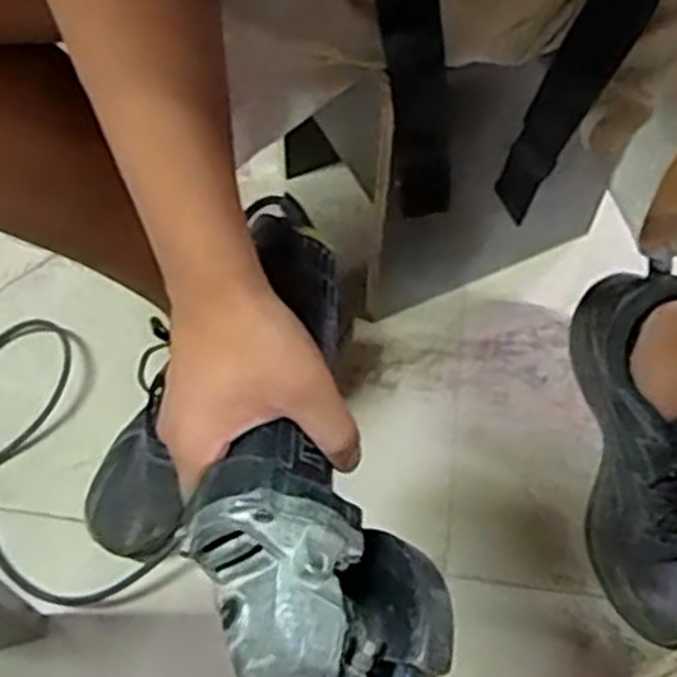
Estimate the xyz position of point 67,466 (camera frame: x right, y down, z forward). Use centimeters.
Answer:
(-23.5, 11.1, 75.4)

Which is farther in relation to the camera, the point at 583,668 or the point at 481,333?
the point at 481,333

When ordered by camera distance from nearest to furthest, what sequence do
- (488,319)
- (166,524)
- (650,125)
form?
(650,125) < (166,524) < (488,319)

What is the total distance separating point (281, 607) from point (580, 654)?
0.402 m

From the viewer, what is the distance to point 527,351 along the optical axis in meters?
0.827

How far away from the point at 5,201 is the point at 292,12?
0.194m

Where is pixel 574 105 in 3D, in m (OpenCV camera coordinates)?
(0.126, -0.125, 0.475)

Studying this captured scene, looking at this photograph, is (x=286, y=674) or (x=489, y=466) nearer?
(x=286, y=674)

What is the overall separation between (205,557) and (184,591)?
1.025 feet

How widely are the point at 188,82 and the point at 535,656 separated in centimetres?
52.8

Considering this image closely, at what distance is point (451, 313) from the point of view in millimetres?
848

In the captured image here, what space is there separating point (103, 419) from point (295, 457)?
0.406 meters

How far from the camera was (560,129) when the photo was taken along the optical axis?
493mm

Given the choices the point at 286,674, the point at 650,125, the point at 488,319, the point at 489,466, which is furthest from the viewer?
the point at 488,319

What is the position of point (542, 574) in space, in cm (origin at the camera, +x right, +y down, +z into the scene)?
(16.1, 18.7, 71.2)

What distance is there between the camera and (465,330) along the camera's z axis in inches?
33.10

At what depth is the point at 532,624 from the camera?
2.353 feet

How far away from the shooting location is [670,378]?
0.602m

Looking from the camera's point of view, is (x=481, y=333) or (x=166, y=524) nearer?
(x=166, y=524)

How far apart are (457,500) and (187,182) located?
0.443 metres

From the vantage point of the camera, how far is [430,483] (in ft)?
2.496

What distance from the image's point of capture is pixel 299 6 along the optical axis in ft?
1.567

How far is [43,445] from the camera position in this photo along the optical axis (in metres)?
0.764
